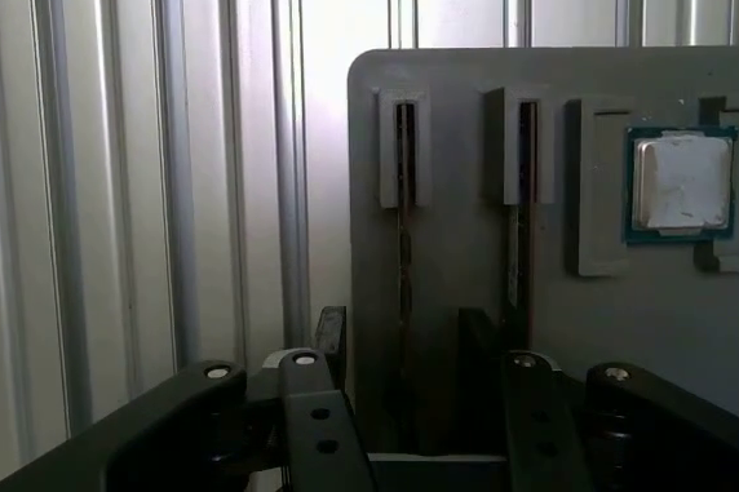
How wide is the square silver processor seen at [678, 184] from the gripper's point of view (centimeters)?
It's about 3.2 cm across.
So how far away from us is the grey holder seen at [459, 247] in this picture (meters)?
Approximately 0.170 m.
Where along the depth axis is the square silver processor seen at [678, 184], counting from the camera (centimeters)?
It's about 16.0 cm away.
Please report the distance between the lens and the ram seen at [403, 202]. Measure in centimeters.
Roughly 15.3 cm from the viewpoint.
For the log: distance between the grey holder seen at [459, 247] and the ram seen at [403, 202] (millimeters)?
That's roughly 30 mm.
